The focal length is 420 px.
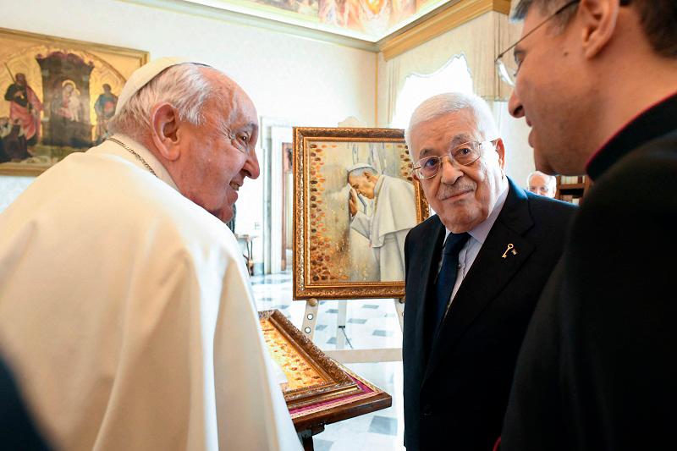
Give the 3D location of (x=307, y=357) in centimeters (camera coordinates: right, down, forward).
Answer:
(-15, 64, 203)

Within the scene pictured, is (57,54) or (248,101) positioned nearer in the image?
(248,101)

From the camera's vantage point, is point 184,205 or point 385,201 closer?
point 184,205

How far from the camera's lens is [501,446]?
0.68m

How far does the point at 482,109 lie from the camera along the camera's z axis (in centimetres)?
179

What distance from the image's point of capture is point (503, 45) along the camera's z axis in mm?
7438

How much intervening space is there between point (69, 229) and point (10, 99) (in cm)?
815

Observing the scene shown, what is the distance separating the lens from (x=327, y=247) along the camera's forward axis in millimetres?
3715

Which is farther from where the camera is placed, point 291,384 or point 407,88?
point 407,88

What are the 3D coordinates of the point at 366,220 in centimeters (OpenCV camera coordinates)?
(26, -5, 388)

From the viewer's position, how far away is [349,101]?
10.4 metres

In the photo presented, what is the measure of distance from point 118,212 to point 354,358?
115 inches

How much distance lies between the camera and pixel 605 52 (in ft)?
2.20

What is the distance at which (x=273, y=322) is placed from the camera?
263 cm

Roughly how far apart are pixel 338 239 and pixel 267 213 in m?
6.41

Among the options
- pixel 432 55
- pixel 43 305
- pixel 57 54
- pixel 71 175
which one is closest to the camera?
pixel 43 305

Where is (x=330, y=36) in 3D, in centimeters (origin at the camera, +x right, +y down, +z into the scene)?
(-19, -447, 995)

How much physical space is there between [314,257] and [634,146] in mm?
3155

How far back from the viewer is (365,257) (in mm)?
3744

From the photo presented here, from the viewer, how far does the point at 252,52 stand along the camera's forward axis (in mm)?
9234

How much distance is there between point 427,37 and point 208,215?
29.4 ft

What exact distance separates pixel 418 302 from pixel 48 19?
8789 millimetres

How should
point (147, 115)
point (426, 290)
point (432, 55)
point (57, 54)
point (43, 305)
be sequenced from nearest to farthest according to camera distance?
point (43, 305), point (147, 115), point (426, 290), point (57, 54), point (432, 55)
